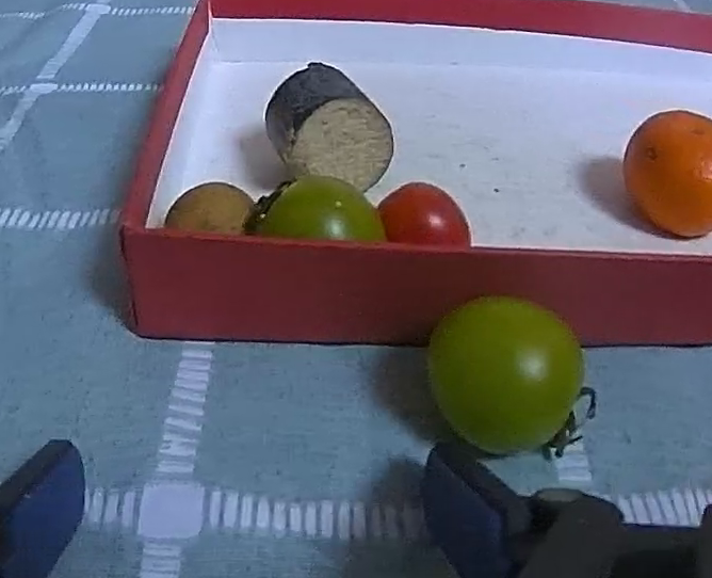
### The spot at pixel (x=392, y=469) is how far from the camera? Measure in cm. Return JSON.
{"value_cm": 16.9}

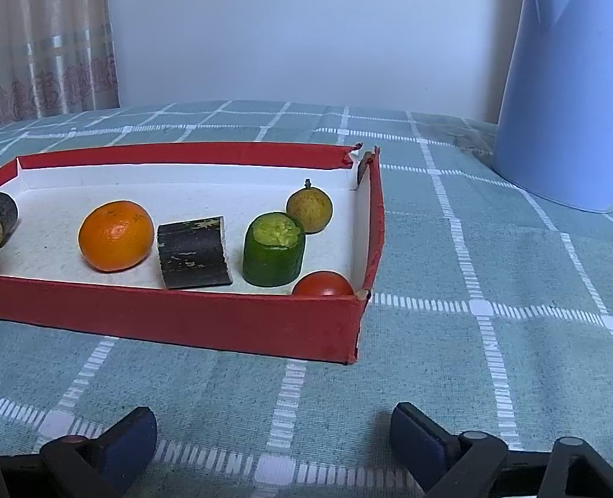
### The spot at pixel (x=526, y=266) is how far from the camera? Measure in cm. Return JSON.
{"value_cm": 26.0}

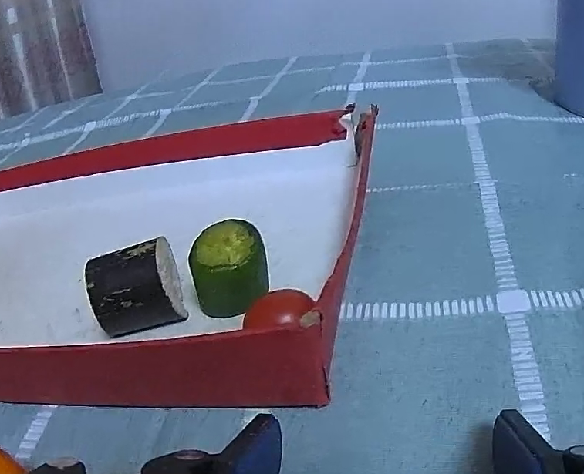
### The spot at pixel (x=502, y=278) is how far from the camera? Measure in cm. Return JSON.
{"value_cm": 22.1}

